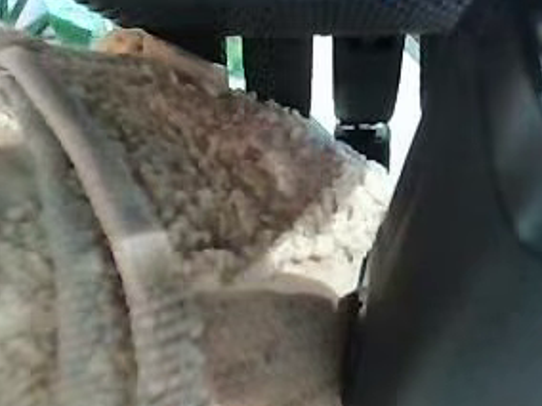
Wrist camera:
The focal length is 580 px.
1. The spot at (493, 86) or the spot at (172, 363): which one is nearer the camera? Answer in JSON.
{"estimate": "spot at (493, 86)"}
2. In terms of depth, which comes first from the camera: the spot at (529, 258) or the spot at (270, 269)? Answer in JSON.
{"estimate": "spot at (529, 258)"}
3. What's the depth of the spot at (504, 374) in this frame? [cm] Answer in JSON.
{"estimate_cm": 7.2}
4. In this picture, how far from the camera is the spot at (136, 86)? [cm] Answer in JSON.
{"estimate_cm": 8.6}
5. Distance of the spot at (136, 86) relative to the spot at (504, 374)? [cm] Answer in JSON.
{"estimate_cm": 6.4}
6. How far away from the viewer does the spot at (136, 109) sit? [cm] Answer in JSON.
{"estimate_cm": 8.3}
